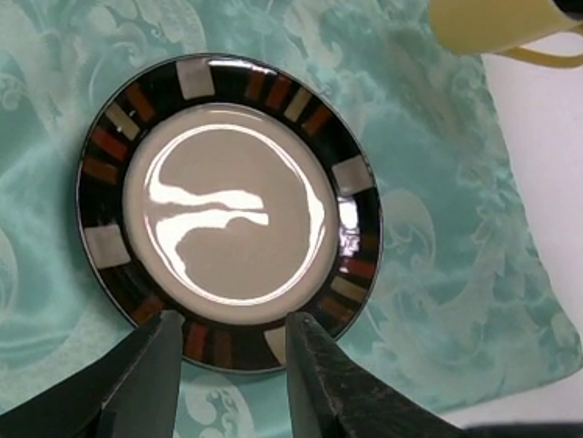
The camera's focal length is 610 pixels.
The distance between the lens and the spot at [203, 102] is 428 millimetres.
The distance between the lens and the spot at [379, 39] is 532 millimetres.
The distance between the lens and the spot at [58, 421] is 78 millimetres.
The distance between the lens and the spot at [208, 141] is 425 millimetres.
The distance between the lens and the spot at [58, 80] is 393 millimetres.
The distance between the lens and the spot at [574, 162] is 623 millimetres.
